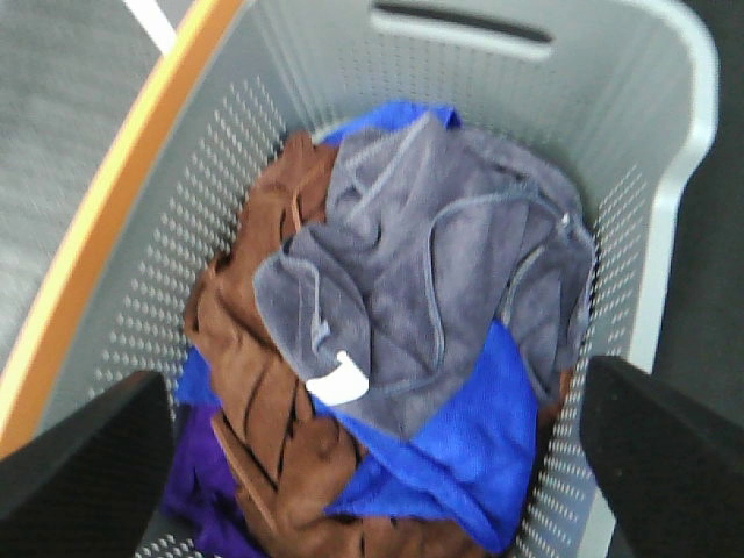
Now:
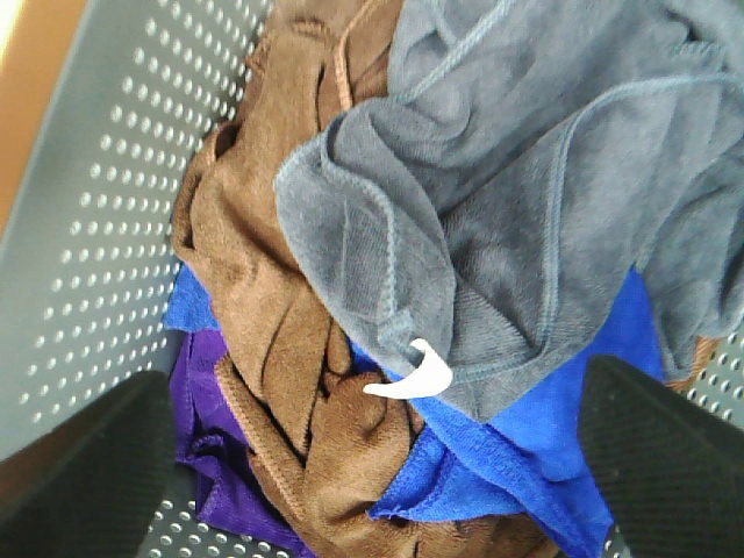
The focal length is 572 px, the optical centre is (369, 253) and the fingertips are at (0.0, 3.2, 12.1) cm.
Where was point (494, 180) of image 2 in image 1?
[396, 270]
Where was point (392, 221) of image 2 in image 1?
[321, 283]
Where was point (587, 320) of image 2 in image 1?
[466, 354]
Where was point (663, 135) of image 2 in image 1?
[487, 229]
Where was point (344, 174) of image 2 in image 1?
[293, 262]
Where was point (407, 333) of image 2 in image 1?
[333, 347]
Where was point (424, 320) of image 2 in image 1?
[346, 341]
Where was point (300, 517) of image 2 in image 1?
[275, 533]
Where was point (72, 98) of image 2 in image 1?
[134, 220]
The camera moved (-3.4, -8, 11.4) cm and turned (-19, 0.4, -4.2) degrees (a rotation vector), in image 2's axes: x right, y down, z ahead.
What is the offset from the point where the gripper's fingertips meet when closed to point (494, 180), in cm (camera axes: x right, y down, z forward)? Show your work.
In image 1: (396, 270)
Lens distortion: small
Without the rotation = (396, 270) rotated by (19, -0.4, 4.2) degrees = (399, 77)
Disparity in y = 77 − 180 = -103 px
Pixels from centre = 77 − 253 = -176 px
Depth = (focal length × move down − pixels from centre × move ahead) ÷ disparity = (572 × (-8) − (-176) × 11.4) ÷ (-103) = (-4576 − (-2006.4)) ÷ (-103) = -2569.6 ÷ (-103) = 24.9 cm
Right of the camera = (x − centre x) × depth ÷ focal length = (494 − 369) × 24.9 ÷ 572 = 5.4 cm
Down from the camera = (y − centre y) × depth ÷ focal length = (180 − 253) × 24.9 ÷ 572 = -3.2 cm
Offset = (right, down, depth) − fingertips = (5.4, -3.2, 24.9) − (0.0, 3.2, 12.1) = (5.4, -6.4, 12.8) cm
Between the fingers? no
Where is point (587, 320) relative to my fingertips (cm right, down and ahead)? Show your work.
In image 1: (466, 354)
Lens distortion: small
Without the rotation = (466, 354) rotated by (19, -0.4, 4.2) degrees = (461, 169)
Disparity in y = 169 − 320 = -151 px
Pixels from centre = 169 − 253 = -84 px
Depth = (focal length × move down − pixels from centre × move ahead) ÷ disparity = (572 × (-8) − (-84) × 11.4) ÷ (-151) = (-4576 − (-957.6)) ÷ (-151) = -3618.4 ÷ (-151) = 24.0 cm
Right of the camera = (x − centre x) × depth ÷ focal length = (587 − 369) × 24.0 ÷ 572 = 9.1 cm
Down from the camera = (y − centre y) × depth ÷ focal length = (320 − 253) × 24.0 ÷ 572 = 2.8 cm
Offset = (right, down, depth) − fingertips = (9.1, 2.8, 24.0) − (0.0, 3.2, 12.1) = (9.1, -0.4, 11.9) cm
Between the fingers? no
